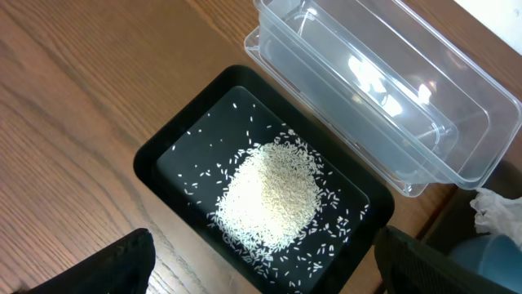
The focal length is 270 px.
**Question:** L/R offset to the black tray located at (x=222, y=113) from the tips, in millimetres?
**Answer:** left 55

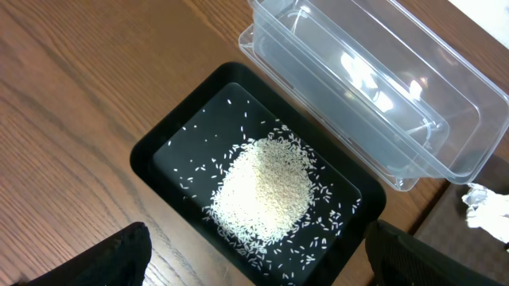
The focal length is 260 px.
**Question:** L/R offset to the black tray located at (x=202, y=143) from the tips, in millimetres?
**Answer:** left 71

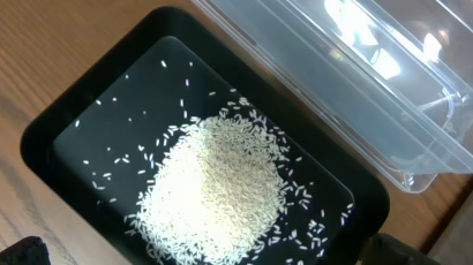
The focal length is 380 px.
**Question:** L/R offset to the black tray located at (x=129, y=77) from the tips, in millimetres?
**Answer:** left 70

